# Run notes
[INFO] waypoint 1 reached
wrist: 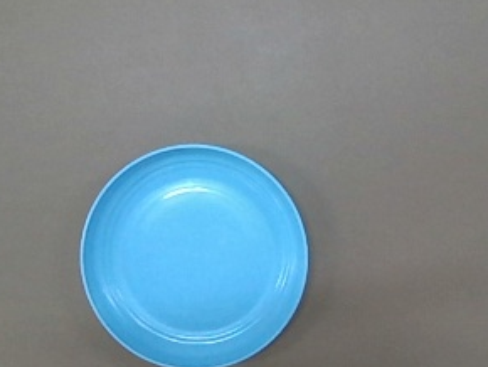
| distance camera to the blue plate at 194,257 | 585 millimeters |
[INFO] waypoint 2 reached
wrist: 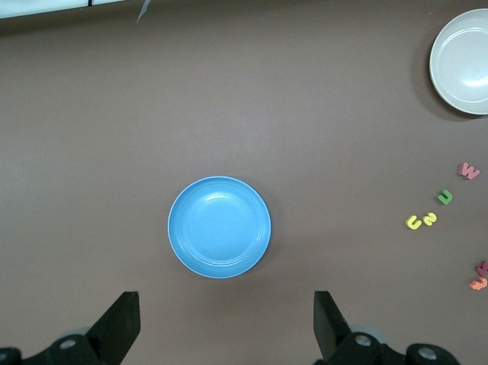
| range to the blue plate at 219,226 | 583 millimeters |
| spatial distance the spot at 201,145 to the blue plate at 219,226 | 165 millimeters |
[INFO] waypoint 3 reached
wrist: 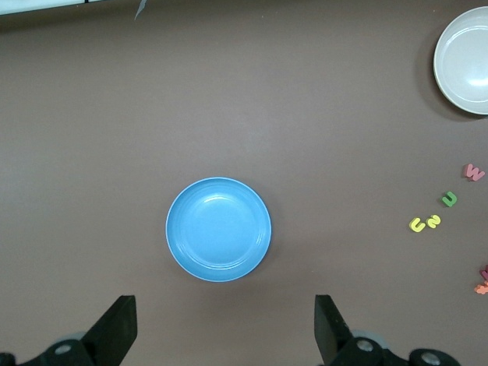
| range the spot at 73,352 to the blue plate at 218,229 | 482 millimeters |
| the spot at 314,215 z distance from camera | 583 millimeters |
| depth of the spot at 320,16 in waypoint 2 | 574 millimeters |
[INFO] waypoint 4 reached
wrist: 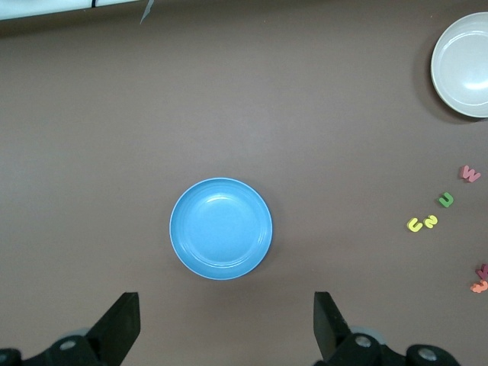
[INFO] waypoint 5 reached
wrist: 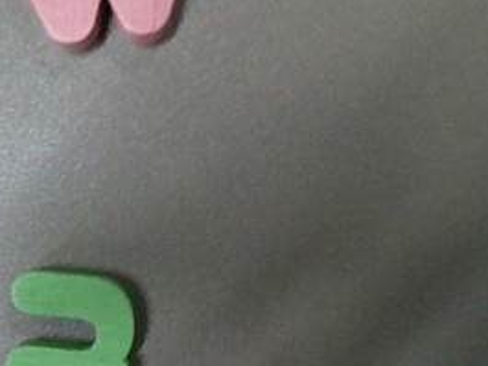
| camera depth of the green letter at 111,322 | 132 millimeters |
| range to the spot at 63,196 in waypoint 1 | 593 millimeters |
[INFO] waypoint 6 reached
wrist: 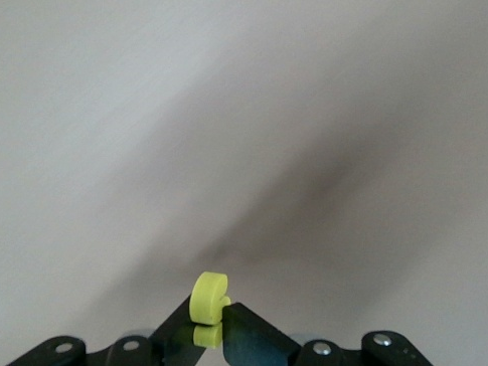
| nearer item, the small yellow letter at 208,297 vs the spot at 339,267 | the small yellow letter at 208,297 |
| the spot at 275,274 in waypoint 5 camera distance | 144 millimeters |
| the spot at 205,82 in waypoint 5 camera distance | 143 millimeters |
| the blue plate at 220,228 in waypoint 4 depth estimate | 585 millimeters |
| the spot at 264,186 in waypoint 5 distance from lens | 144 millimeters |
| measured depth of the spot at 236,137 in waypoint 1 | 585 millimeters |
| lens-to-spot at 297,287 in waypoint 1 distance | 569 millimeters |
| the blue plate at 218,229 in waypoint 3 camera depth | 582 millimeters |
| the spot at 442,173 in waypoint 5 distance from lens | 149 millimeters |
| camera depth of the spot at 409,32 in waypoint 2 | 572 millimeters |
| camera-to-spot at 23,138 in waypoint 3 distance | 595 millimeters |
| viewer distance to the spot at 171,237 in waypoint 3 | 570 millimeters |
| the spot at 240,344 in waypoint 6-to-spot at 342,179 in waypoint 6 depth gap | 89 millimeters |
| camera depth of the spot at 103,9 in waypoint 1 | 582 millimeters |
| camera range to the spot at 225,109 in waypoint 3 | 585 millimeters |
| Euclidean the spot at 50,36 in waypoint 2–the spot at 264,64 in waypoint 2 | 433 millimeters |
